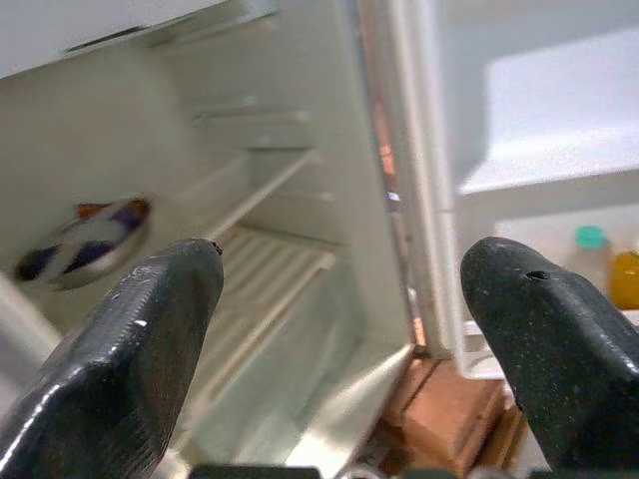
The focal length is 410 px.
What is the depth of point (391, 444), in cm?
74.2
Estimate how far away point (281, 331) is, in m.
0.576
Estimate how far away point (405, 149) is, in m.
0.463
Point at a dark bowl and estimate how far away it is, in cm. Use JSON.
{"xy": [84, 239], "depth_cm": 44.5}
